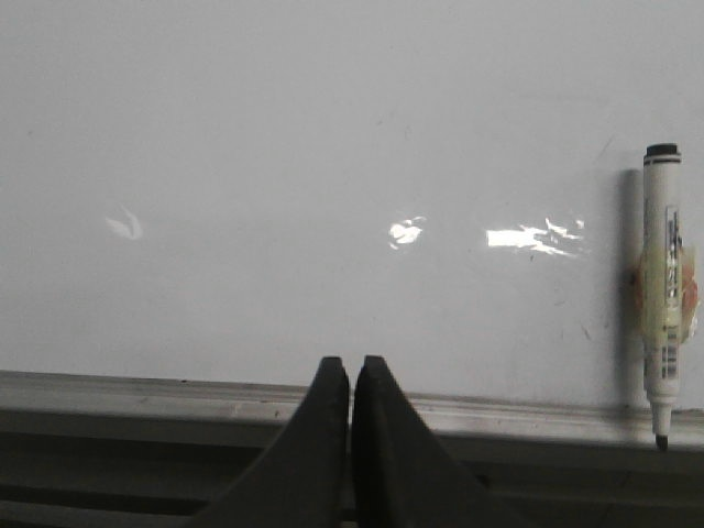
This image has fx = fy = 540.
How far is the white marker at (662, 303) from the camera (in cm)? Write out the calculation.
Actual size ≈ 14.8 cm
Edges: (662, 144), (662, 450)
Size in the image = 450 - 144 = 306 px
Depth = focal length · actual size / size in the image = 540 · 14.8 / 306 = 26.1 cm
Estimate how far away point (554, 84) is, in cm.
27.3
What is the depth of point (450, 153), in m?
0.276
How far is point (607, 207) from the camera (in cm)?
27.1
